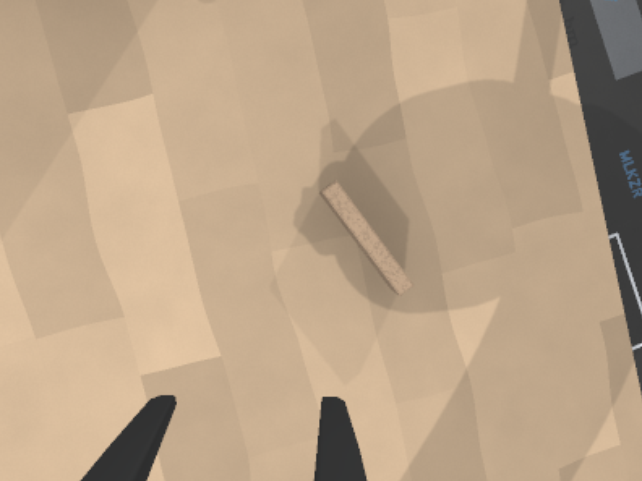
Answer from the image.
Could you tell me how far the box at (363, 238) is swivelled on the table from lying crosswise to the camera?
53°
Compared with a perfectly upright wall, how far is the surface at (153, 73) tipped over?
90°
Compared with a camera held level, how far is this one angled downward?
85°
